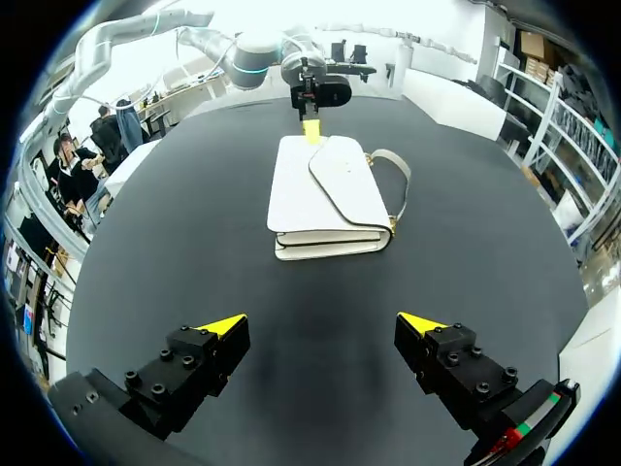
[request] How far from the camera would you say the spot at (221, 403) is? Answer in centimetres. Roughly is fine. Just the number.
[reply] 14
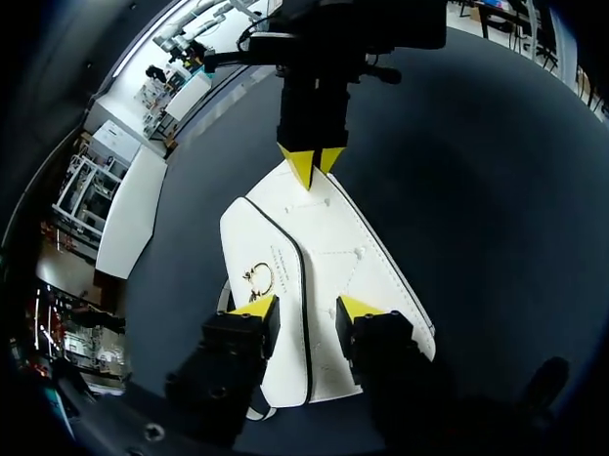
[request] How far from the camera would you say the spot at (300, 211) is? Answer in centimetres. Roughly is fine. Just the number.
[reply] 17
